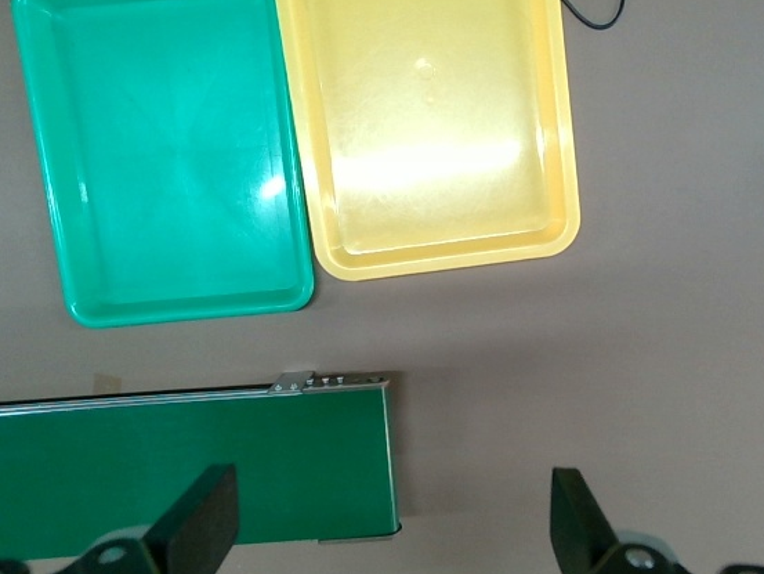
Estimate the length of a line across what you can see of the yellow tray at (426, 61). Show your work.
True size ~ 26.3 cm
Opposite edges: (294, 118), (567, 91)
Size in pixels = sqrt((567 - 294)**2 + (118 - 91)**2) = 274 px
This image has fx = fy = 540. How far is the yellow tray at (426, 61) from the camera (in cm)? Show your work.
Distance from the camera = focal length * true size / size in pixels = 540 * 26.3 / 274 = 51.8 cm
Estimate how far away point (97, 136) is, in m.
0.54
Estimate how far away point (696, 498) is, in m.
0.60
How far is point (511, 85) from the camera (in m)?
0.54
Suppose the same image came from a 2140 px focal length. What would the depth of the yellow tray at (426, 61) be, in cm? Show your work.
Distance from the camera = focal length * true size / size in pixels = 2140 * 26.3 / 274 = 205.4 cm
